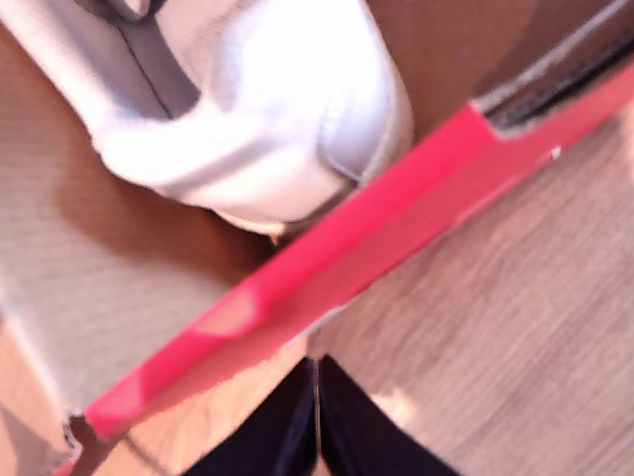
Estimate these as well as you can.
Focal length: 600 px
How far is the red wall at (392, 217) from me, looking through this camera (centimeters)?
8.2 centimeters, roughly.
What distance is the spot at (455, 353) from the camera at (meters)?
The camera is 0.194 meters from the spot at (455, 353).
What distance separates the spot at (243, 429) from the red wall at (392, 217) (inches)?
Best guess: 1.7 inches.
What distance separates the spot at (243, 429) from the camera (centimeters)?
The camera is 9.7 centimeters from the spot at (243, 429).
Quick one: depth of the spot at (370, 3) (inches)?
Depth: 7.8 inches.
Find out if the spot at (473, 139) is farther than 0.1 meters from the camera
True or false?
False
